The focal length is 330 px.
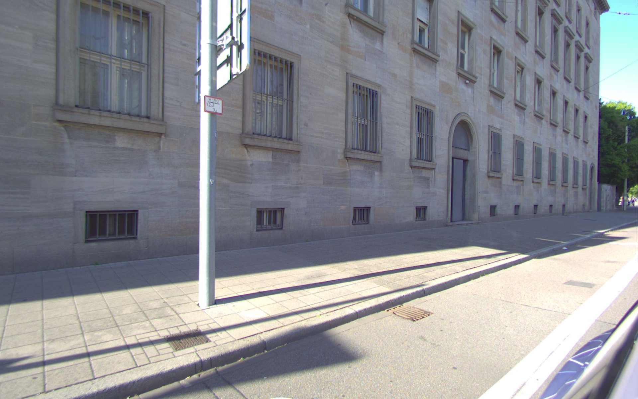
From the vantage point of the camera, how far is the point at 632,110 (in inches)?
1787

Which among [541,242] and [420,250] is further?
[541,242]

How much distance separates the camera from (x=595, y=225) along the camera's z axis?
1649 cm

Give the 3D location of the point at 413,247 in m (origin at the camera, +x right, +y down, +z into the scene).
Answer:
(2.52, 1.28, 8.43)

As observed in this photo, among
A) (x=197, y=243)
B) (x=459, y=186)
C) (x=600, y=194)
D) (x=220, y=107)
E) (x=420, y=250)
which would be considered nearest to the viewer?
(x=220, y=107)

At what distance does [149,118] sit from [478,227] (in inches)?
486

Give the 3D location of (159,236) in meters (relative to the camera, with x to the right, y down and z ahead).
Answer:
(-3.04, 0.77, 6.43)

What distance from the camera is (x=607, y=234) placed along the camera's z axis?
1391 cm

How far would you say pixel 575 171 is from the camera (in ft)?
88.2

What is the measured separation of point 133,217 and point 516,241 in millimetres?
10430

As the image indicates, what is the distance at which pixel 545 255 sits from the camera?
877 centimetres

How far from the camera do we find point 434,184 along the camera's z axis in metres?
12.9

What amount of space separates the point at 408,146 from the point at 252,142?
251 inches

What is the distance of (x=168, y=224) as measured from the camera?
6531 millimetres

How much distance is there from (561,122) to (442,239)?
67.6ft

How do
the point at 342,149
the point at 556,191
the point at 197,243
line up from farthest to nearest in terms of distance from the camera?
1. the point at 556,191
2. the point at 342,149
3. the point at 197,243

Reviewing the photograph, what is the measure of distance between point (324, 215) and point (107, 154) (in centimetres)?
535

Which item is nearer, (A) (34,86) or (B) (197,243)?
(A) (34,86)

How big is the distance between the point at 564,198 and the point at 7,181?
3055 centimetres

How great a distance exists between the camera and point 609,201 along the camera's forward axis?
125ft

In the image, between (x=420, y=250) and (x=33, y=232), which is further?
(x=420, y=250)

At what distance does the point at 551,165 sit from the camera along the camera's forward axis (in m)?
22.5

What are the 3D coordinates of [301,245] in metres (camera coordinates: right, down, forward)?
(-0.32, 1.18, 8.07)
